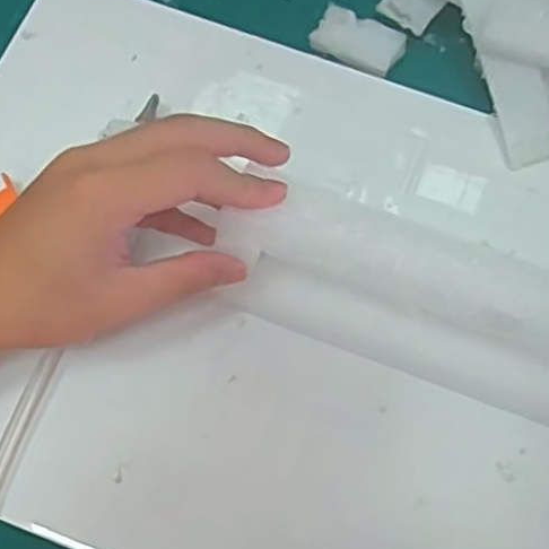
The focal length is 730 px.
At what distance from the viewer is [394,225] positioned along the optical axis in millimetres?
313

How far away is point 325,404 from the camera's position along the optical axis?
0.366m

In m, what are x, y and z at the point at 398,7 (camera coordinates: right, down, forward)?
(0.072, -0.155, 0.439)

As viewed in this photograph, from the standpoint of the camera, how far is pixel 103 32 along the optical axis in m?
0.446

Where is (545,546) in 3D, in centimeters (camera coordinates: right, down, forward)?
(13.0, 13.1, 34.6)

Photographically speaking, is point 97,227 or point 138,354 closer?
point 97,227

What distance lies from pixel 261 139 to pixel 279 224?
0.040 m

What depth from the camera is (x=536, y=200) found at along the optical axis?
41.0 centimetres

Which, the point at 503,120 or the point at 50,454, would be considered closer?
the point at 50,454

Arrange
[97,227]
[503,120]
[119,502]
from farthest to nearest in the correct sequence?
[503,120], [119,502], [97,227]

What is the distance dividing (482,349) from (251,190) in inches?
4.95

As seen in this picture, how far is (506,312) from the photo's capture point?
0.962 feet

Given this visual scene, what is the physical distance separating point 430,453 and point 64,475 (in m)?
0.179

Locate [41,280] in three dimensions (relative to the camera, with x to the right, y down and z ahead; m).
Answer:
(-0.092, 0.003, 0.289)

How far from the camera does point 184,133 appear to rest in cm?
30.2

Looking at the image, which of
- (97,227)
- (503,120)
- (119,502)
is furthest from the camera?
(503,120)

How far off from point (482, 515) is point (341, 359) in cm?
10.2

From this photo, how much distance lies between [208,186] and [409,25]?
21.0cm

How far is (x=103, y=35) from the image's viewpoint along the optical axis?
0.444m

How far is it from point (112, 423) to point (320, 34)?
0.837 feet

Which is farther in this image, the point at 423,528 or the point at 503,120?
the point at 503,120

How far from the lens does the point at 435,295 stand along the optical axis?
0.980ft

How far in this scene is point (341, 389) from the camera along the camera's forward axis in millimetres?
367
